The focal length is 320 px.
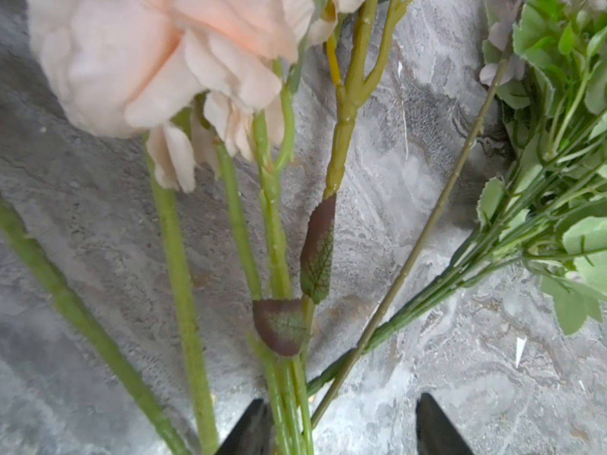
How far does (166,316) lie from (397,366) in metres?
0.113

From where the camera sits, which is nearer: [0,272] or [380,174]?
[0,272]

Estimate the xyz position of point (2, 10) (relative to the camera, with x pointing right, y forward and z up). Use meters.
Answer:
(-0.096, 0.116, 0.066)

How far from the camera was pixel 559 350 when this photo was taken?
0.212 meters

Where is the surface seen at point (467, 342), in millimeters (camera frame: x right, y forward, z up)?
(100, 181, -65)

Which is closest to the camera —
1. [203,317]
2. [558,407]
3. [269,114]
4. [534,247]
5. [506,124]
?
[269,114]

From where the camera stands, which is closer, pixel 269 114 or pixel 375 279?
pixel 269 114

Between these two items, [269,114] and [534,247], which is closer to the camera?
[269,114]

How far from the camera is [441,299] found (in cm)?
14.3

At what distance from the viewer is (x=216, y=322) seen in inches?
5.28

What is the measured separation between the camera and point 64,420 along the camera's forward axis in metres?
0.118

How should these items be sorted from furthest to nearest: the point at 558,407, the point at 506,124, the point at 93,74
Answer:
the point at 558,407 → the point at 506,124 → the point at 93,74

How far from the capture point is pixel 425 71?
0.576 ft

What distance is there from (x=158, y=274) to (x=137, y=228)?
0.018 metres

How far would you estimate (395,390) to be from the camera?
162 mm

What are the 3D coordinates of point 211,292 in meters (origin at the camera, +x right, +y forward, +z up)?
(-0.036, 0.134, -0.025)

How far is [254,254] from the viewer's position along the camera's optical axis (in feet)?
0.459

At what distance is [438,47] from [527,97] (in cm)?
6.0

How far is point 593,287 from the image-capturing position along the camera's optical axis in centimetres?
15.0

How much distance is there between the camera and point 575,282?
158mm

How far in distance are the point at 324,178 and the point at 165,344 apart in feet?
0.302

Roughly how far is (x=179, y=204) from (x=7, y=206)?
0.163 feet

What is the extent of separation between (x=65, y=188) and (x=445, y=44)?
7.80 inches
